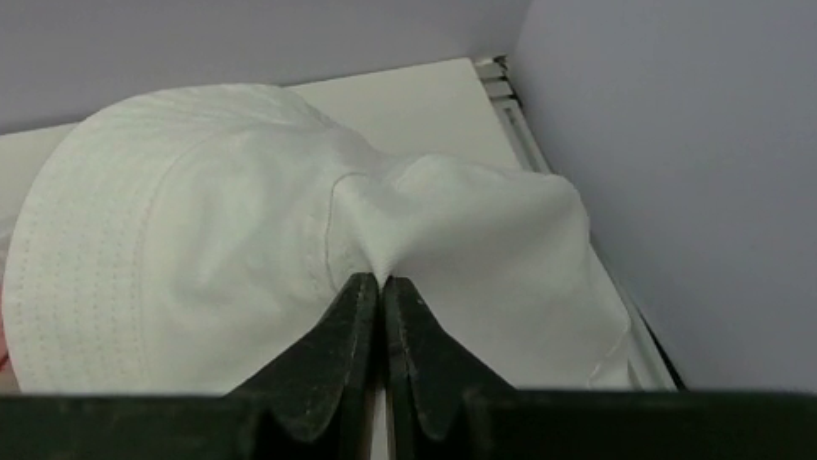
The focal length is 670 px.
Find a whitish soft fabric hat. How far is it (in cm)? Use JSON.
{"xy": [198, 222], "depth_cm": 18.0}
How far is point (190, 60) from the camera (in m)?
0.685
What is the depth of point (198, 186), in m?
0.185
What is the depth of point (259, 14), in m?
0.660
